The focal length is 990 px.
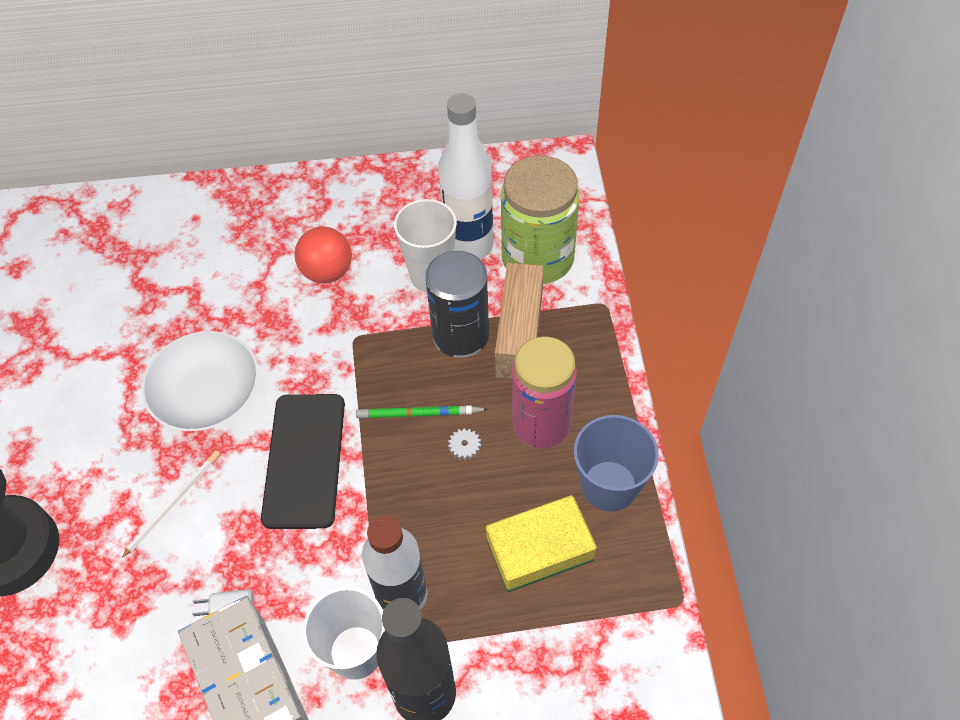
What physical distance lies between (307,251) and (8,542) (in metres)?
0.441

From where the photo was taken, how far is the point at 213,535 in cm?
103.0

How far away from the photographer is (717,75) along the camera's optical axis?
8.932 feet

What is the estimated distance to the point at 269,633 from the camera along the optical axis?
3.155 ft

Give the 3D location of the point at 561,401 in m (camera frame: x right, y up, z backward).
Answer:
(0.082, -0.042, -0.989)

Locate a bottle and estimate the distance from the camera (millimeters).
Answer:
(393, 563), 871 millimeters

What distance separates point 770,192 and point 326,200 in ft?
5.090

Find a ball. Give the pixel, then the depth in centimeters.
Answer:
(323, 255), 114.7 centimeters

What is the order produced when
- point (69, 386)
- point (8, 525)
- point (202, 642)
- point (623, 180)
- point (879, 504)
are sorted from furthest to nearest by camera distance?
point (623, 180)
point (879, 504)
point (69, 386)
point (8, 525)
point (202, 642)

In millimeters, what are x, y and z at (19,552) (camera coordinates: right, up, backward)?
(-461, -193, -989)

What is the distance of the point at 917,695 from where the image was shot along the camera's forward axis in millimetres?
1195

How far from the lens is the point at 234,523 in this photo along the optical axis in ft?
3.401

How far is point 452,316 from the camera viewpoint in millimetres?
1062

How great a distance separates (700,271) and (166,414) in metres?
1.570

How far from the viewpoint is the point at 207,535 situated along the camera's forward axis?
1.030m

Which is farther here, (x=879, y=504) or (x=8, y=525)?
(x=879, y=504)

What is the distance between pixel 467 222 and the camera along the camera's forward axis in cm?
114.8

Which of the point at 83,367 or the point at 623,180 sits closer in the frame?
the point at 83,367

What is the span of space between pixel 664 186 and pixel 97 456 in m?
1.771
